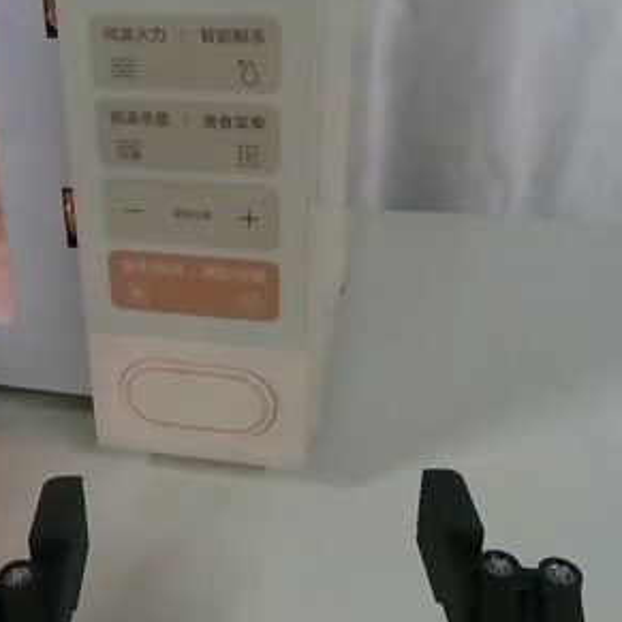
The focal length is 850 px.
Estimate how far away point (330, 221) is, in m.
0.307
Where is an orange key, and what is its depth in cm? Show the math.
Location: (195, 285)
Opposite edges: (110, 278), (280, 292)
Apparent size = √((280 − 110)² + (292 − 278)²) = 171 px
Physical size ≈ 5.9 cm
Distance from the camera = focal length × physical size ÷ apparent size = 850 × 5.9 ÷ 171 = 29.3 cm
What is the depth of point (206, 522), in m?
0.307
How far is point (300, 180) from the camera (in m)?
0.264
